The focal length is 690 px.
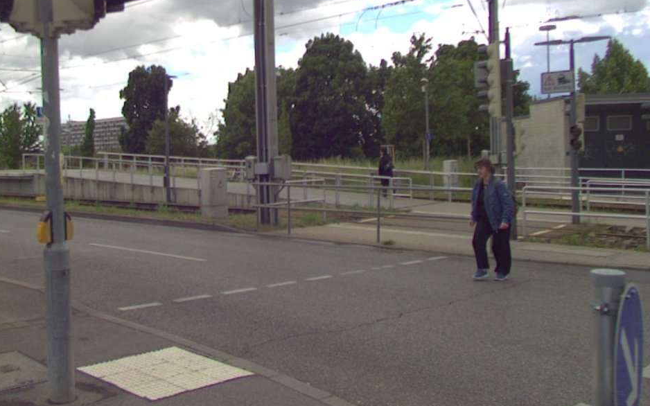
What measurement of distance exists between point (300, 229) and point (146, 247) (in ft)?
14.7

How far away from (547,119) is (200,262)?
81.4ft

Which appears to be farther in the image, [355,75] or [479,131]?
[355,75]

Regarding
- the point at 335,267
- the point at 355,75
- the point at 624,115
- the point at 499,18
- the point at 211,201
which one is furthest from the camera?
the point at 355,75

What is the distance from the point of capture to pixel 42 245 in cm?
1193

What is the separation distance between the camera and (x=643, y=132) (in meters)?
30.3

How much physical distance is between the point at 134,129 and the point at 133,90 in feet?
13.0

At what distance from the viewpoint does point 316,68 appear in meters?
50.0

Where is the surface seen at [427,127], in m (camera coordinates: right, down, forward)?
(5.28, -3.95, 38.07)

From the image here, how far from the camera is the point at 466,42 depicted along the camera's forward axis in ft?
169

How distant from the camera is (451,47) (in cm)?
5082

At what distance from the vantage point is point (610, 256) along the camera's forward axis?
12005 millimetres

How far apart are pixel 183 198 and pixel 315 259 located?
15.1m

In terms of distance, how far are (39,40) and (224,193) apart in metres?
12.7

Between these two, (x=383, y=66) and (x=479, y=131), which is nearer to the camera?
(x=479, y=131)

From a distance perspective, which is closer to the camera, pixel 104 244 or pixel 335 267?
pixel 335 267

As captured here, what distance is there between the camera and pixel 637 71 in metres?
47.5

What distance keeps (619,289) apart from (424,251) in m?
3.38

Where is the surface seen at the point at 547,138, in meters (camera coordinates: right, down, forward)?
(9.40, -2.77, 32.10)

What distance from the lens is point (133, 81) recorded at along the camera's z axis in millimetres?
64426

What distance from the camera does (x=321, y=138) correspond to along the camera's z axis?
174 ft

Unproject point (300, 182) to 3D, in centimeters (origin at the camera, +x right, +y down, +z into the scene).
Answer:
(-58, -44, 1567)

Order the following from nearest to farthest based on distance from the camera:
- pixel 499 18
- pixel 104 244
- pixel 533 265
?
pixel 533 265
pixel 104 244
pixel 499 18
